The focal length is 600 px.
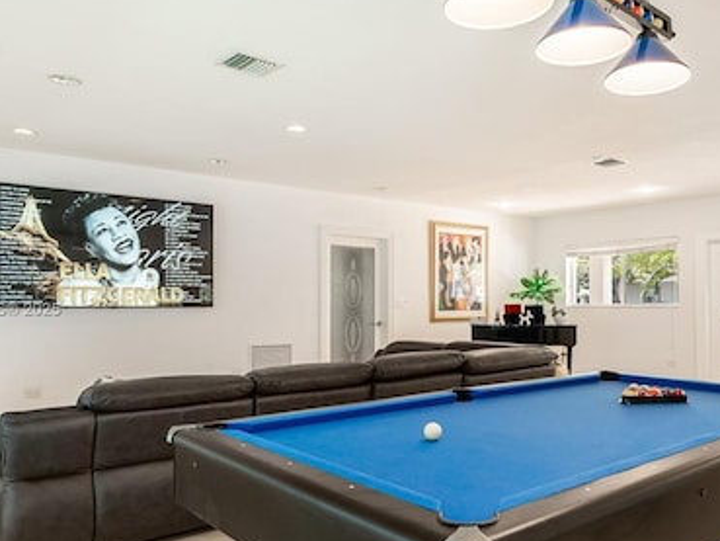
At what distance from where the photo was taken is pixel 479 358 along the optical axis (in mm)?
3983

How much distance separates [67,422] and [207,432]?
3.92 feet

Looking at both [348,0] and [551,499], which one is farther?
[348,0]

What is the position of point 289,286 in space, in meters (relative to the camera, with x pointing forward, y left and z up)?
(6.81, 0.74, -0.19)

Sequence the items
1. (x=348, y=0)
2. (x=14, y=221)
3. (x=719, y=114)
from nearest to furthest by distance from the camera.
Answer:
1. (x=348, y=0)
2. (x=719, y=114)
3. (x=14, y=221)

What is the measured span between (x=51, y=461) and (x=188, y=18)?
201cm

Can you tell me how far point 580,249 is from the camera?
27.4 ft

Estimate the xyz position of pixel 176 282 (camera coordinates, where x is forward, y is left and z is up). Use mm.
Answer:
(6044, 1721, -128)

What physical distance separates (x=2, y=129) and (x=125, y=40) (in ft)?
7.43

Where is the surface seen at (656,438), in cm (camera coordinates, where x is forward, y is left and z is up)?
(168, -89, -50)

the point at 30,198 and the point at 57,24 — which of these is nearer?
the point at 57,24

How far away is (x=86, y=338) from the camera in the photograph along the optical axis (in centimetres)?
568

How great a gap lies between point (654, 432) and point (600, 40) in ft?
4.13

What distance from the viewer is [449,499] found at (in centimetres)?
118

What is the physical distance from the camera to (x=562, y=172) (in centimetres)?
586

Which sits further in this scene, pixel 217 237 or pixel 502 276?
pixel 502 276

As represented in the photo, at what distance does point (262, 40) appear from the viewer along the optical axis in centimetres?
309

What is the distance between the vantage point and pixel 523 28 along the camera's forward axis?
2.82 metres

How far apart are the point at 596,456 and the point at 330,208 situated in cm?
584

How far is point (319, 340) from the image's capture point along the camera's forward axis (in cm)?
696

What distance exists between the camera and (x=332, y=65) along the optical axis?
3.38 m

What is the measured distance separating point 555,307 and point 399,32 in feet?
20.8

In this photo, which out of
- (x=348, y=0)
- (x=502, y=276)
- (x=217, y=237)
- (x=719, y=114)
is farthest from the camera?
(x=502, y=276)
